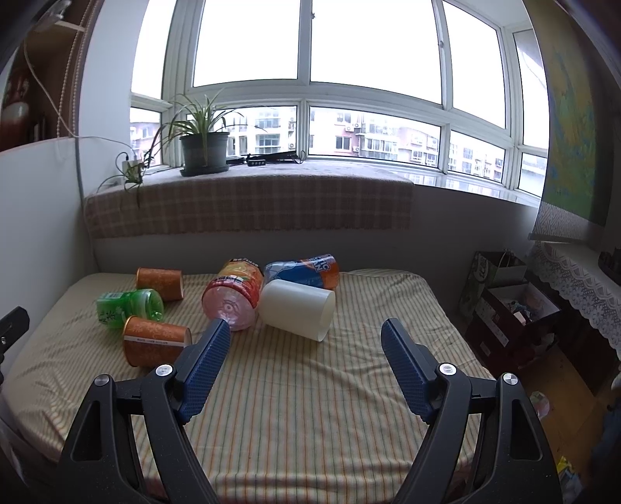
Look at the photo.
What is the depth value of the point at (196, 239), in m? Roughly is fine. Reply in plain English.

The point at (196, 239) is at a depth of 0.55 metres.

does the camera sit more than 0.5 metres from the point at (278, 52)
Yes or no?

yes

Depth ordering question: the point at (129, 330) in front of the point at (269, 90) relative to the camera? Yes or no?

yes

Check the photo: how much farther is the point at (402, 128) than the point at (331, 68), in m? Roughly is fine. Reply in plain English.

The camera's distance to the point at (402, 128) is greater than its distance to the point at (331, 68) by 0.17 metres.

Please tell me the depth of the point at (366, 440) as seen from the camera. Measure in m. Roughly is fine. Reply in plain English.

The z-distance from the camera to the point at (366, 440) is 0.19 metres.

